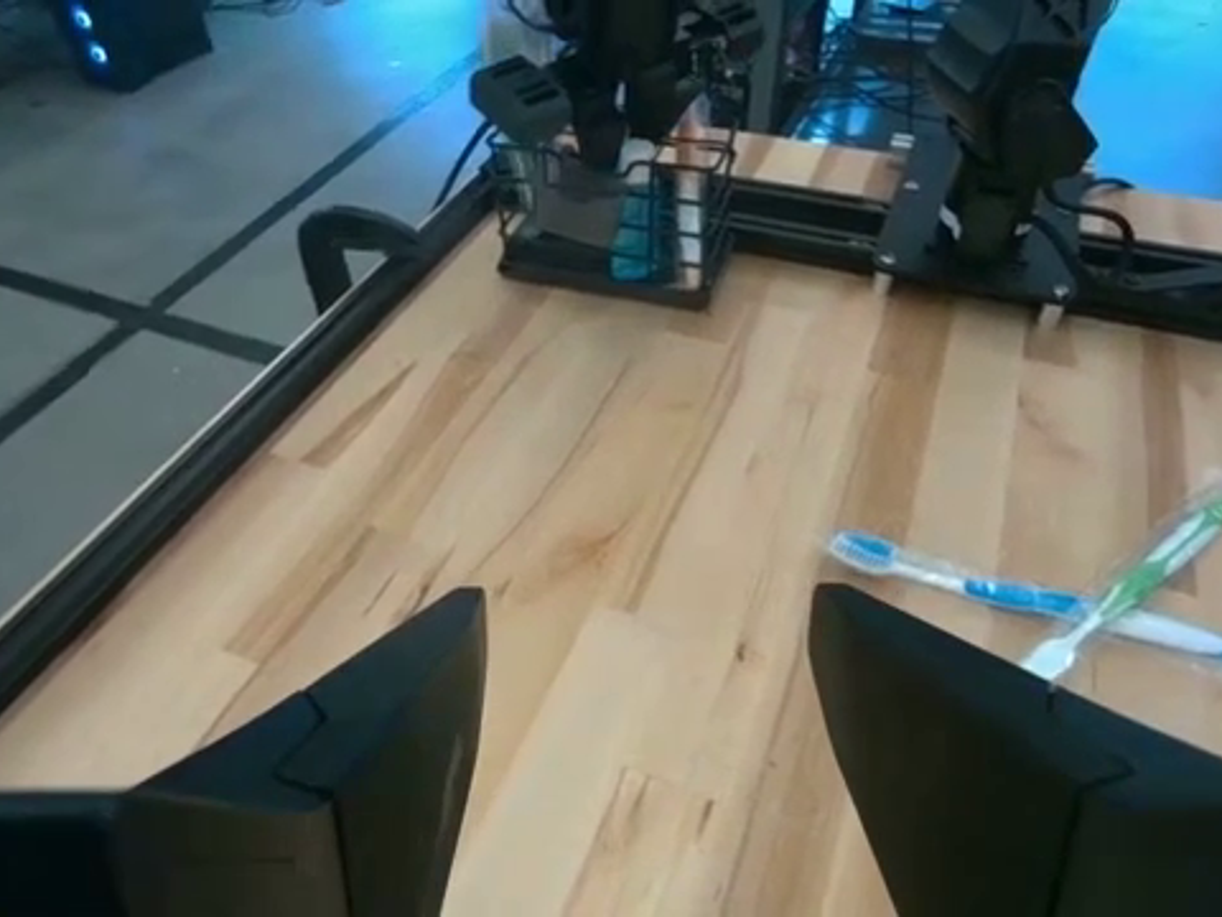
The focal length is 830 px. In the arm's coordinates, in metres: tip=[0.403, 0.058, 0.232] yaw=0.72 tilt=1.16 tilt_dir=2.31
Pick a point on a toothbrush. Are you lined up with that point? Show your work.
Toothbrush: at (1157, 571)
Spot straight below the gripper: below the image
Gap right in the image: about 0.252 m
Gap up in the image: about 0.181 m
Image right, in the arm's axes = (cos(yaw), sin(yaw)) = (cos(0.72), sin(0.72)) = (0.752, 0.659)
Image up, in the arm's axes = (-sin(yaw), cos(yaw)) = (-0.659, 0.752)
Move = gap right * image right + gap up * image up = 0.252 * (0.752, 0.659) + 0.181 * (-0.659, 0.752) = (0.070, 0.302) m
Goal = tip + move = (0.403, 0.058) + (0.070, 0.302) = (0.473, 0.360) m
Distance to move = sqrt(0.070^2 + 0.302^2) = 0.310 m
Lined up (within 0.02 m)? 0.310 >= 0.02, so no
